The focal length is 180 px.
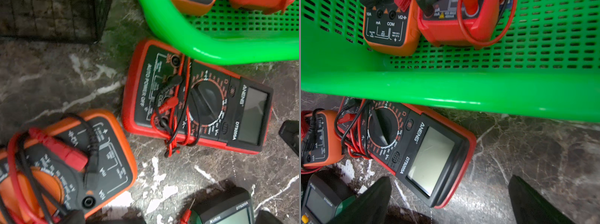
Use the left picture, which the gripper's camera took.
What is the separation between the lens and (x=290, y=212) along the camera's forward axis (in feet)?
0.936

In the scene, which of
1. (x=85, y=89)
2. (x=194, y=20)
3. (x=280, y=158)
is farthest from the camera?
(x=280, y=158)

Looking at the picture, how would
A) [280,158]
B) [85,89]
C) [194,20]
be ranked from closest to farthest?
[85,89] < [194,20] < [280,158]

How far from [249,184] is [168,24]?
25.4 cm

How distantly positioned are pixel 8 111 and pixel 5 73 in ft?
0.101

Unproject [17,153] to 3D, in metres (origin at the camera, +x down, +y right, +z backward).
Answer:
(0.027, -0.090, -0.135)

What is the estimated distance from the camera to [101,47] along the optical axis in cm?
19.0

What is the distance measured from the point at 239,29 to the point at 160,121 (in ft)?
0.556

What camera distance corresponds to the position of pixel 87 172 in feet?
0.467

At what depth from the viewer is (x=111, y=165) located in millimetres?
157

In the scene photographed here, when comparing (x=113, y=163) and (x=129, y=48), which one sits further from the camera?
(x=129, y=48)

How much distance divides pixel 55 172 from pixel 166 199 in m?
0.132

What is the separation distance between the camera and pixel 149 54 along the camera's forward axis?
0.165m

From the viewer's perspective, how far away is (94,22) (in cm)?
18.4

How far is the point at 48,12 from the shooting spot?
0.176m

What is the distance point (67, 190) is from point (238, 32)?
0.819ft

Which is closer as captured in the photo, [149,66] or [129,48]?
[149,66]

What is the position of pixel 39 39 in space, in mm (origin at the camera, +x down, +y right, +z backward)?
(-59, -94, -171)

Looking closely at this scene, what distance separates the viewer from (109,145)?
15.6 centimetres

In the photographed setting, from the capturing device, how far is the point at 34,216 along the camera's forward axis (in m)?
0.130

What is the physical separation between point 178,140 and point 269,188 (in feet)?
0.668

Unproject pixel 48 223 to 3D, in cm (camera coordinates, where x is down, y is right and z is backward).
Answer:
(7.5, -7.1, -13.5)
